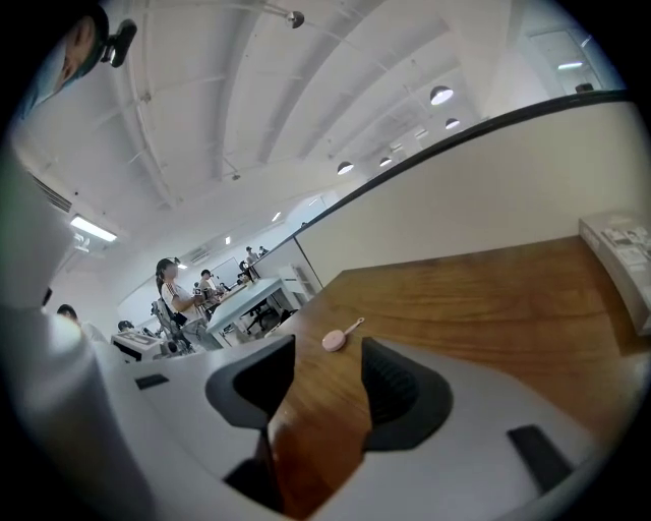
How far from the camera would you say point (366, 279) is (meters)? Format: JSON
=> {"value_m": 0.507}
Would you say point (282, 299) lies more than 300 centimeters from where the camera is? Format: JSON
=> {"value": false}
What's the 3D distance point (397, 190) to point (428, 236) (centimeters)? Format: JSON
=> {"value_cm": 15.3}
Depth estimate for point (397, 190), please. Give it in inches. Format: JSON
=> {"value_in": 14.8}
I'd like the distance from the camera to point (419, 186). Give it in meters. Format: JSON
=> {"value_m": 0.329}
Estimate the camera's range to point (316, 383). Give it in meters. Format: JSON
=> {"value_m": 0.227}
